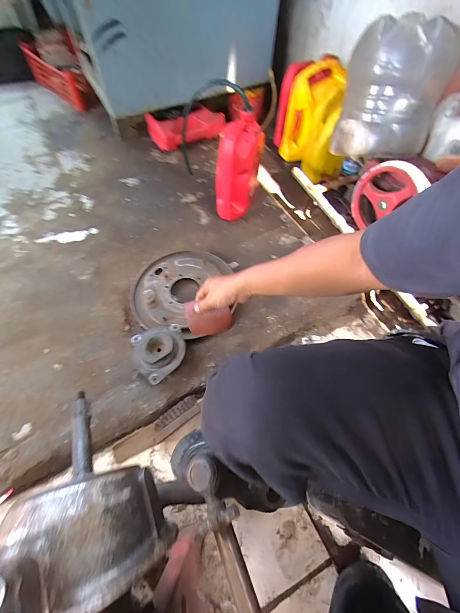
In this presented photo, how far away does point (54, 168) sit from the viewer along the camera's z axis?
108.8 centimetres

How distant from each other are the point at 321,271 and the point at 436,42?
24.26 inches

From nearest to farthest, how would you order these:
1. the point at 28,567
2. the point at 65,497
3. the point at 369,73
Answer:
1. the point at 28,567
2. the point at 65,497
3. the point at 369,73

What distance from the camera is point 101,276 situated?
33.60 inches

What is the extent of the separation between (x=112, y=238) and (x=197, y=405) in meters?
0.614

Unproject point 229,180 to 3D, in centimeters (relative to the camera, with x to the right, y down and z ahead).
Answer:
(-0.3, -39.7, 88.7)

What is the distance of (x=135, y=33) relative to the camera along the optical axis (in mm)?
913

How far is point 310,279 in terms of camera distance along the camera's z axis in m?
0.427

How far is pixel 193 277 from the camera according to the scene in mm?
846

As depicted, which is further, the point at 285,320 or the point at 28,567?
the point at 285,320

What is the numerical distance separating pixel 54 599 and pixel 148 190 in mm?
1075

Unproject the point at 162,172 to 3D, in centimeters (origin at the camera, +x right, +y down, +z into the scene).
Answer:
(-25.9, -51.3, 108.1)

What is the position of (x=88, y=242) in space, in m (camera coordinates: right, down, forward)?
(-0.466, -0.210, 0.926)

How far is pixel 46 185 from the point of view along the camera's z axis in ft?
3.433

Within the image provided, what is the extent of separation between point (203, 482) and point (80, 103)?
154.6 cm

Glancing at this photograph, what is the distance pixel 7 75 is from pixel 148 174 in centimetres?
100.8

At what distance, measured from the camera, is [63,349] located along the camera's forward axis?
73.7 centimetres

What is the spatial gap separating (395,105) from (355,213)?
25.1 cm

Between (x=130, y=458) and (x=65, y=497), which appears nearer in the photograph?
(x=65, y=497)

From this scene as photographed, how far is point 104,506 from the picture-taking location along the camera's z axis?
294 millimetres

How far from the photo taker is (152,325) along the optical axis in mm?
764

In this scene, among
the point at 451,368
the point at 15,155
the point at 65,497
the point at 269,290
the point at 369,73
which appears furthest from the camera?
the point at 15,155

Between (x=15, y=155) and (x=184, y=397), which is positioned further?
(x=15, y=155)
